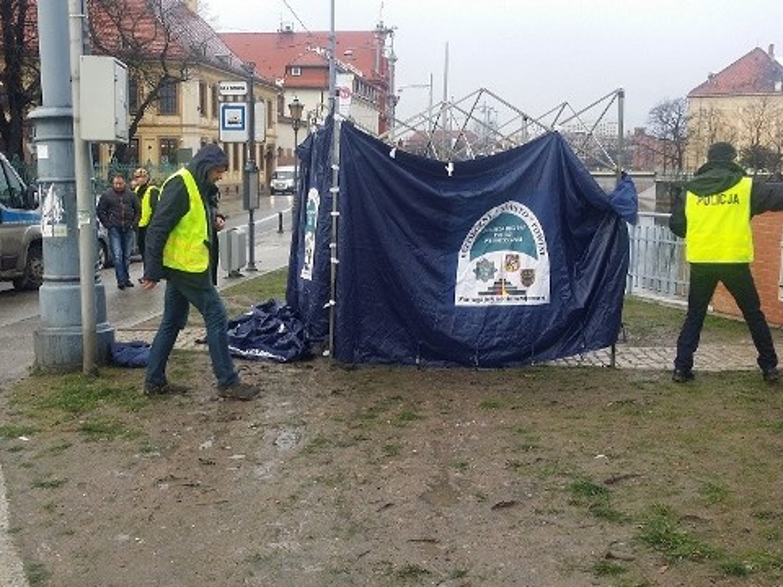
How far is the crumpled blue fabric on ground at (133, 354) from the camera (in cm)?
827.3
